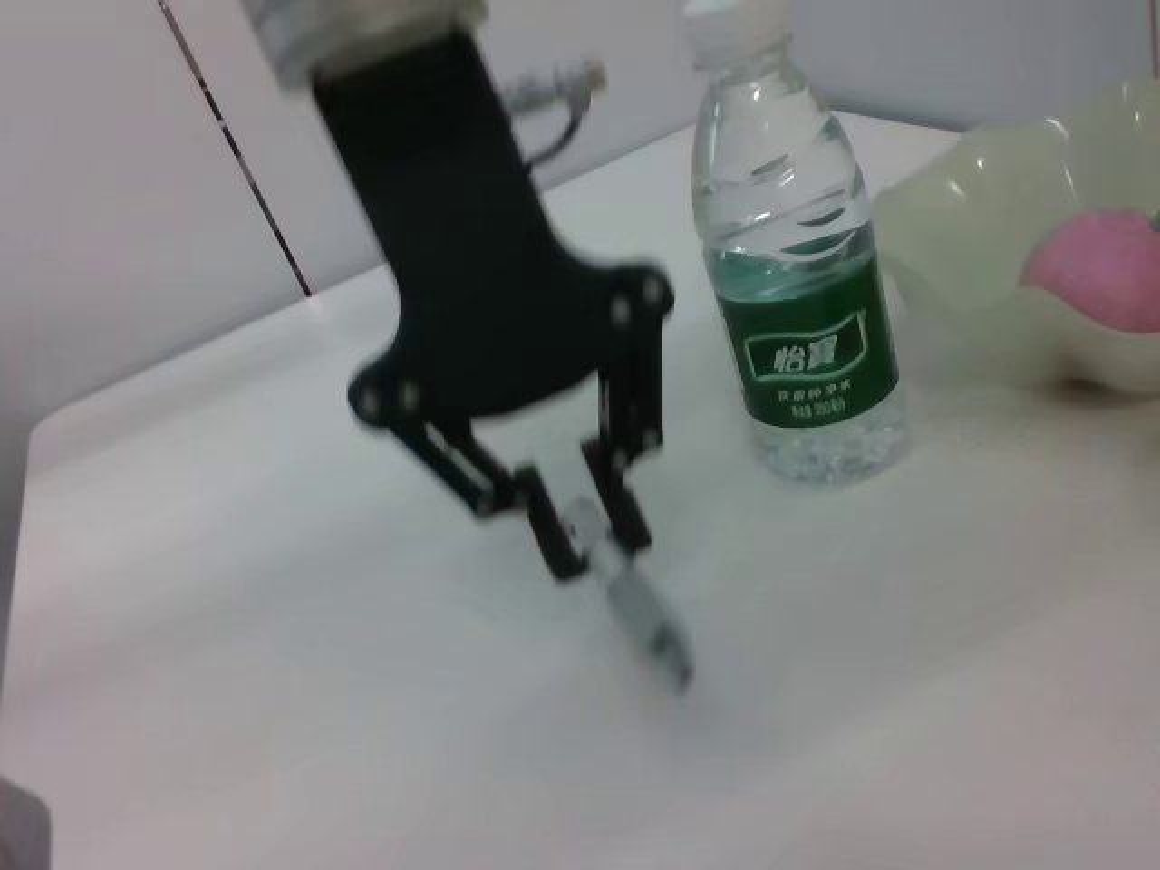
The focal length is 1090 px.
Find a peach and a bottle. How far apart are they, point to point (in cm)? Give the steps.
Peach: at (1097, 270), depth ≈ 38.6 cm
Bottle: at (792, 272), depth ≈ 36.9 cm
Gap in the image plane ≈ 10.9 cm
Depth gap = 38.6 - 36.9 = 1.7 cm
Total distance = √(gap in the image plane² + depth gap²) = √(10.9² + 1.7²) = 11.0 cm
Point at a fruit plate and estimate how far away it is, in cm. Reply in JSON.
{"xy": [997, 218], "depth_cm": 50.8}
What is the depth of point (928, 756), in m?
0.30
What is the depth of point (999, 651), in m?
0.32
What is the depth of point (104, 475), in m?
0.64
